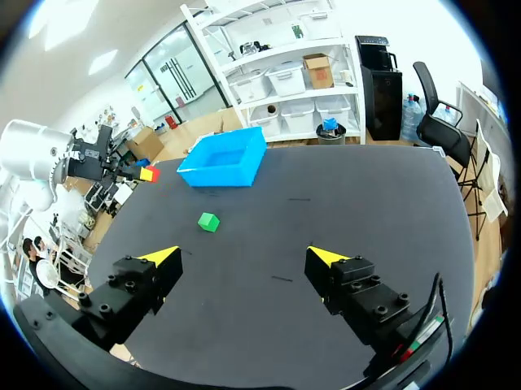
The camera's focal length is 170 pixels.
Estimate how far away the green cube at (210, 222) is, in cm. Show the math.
True span ~ 4.3 cm
Edges: (200, 217), (217, 226)
Apparent span = sqrt((217 - 200)**2 + (226 - 217)**2) = 19 px
Distance from the camera = focal length * true span / apparent span = 170 * 4.3 / 19 = 38.5 cm
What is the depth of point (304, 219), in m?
0.30
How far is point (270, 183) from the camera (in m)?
0.40
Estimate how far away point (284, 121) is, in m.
1.59
